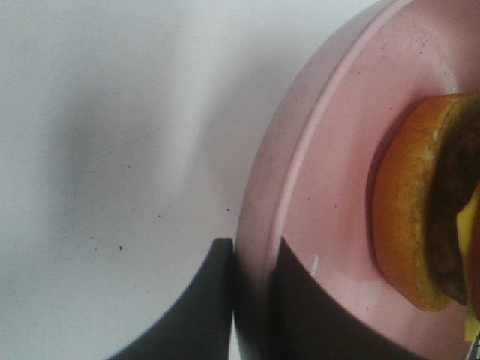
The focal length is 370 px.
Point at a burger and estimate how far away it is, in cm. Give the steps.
Position in the image: (425, 213)
Opposite edges: (426, 100), (426, 310)
Size in the image = 310 - 100 = 210 px
Actual size ≈ 8.7 cm
Depth = focal length · actual size / size in the image = 370 · 8.7 / 210 = 15.3 cm
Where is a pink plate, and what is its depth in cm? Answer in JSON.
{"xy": [406, 52], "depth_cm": 15.0}
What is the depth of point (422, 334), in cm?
17.5
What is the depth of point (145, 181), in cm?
18.6
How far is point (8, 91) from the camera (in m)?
0.148
